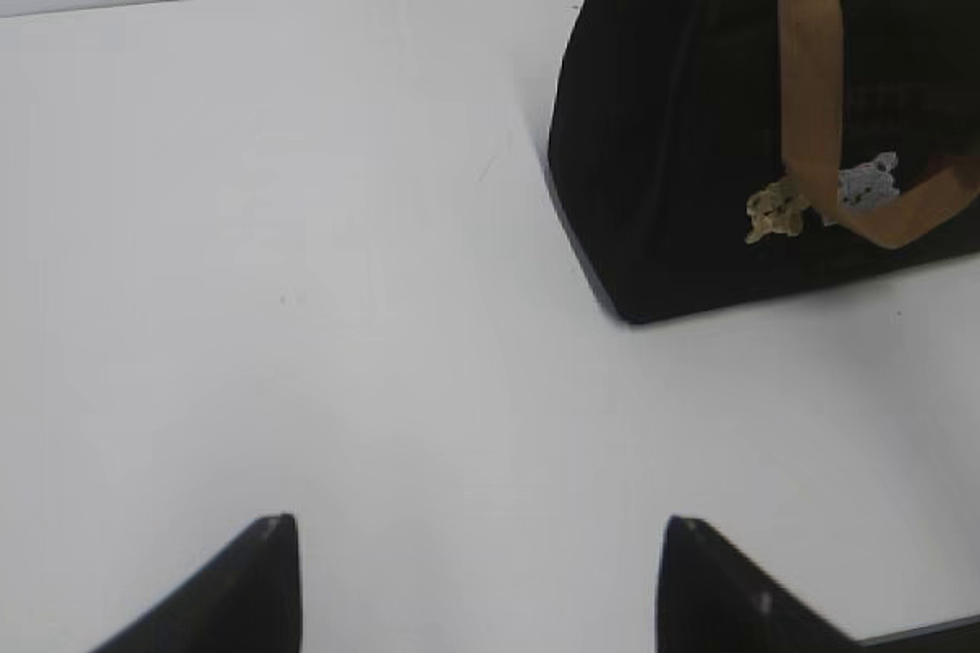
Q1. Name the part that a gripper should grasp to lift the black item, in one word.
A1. Strap

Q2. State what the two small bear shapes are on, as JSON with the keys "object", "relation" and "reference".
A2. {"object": "two small bear shapes", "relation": "on", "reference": "black bag"}

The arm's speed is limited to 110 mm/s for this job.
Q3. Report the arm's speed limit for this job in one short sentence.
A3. The arm's speed limit is 110 mm/s.

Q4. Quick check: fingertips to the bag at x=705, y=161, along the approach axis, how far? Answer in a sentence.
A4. Counting only the direction the gripper points, the bag at x=705, y=161 is ahead of the jaw tips by 24.8 cm.

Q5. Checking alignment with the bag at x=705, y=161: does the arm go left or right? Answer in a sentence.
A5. To center on the bag at x=705, y=161, the arm must translate right.

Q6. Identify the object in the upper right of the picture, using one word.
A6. Bag

